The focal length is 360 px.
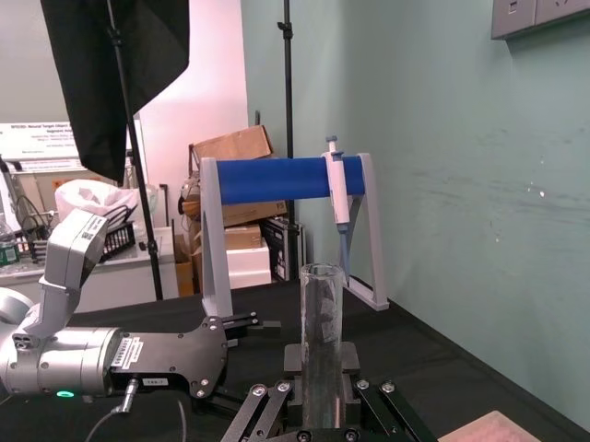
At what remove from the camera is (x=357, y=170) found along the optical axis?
2.129 ft

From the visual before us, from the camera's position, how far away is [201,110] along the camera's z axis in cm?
257.8

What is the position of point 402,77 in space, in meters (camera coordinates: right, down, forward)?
(0.290, -0.418, 1.011)

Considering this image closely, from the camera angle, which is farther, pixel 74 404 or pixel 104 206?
pixel 104 206

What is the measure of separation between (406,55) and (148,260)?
984mm

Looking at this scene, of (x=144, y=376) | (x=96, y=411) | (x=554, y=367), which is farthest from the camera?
(x=554, y=367)

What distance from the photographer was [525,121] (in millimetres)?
693

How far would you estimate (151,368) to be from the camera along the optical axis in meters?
0.309

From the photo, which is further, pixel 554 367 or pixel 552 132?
pixel 554 367

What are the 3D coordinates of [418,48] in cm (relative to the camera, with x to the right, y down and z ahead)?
(31.1, -46.6, 93.9)

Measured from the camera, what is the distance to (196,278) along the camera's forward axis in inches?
86.06

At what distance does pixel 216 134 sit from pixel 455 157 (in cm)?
208.7

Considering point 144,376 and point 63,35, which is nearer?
point 144,376

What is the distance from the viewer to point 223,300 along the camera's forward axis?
0.534 m

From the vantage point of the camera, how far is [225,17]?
2508 millimetres

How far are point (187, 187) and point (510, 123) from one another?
180.7cm

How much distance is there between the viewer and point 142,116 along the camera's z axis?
2.464 m

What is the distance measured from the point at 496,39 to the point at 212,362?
77.1 centimetres

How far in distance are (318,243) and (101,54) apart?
1120 mm

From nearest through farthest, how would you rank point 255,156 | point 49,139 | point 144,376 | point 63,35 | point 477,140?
point 144,376 < point 477,140 < point 63,35 < point 255,156 < point 49,139

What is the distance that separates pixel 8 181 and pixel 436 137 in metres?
1.642

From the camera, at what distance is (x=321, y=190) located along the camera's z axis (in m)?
0.621

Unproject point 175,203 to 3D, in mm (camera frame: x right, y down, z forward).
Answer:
(-893, -167, 2636)
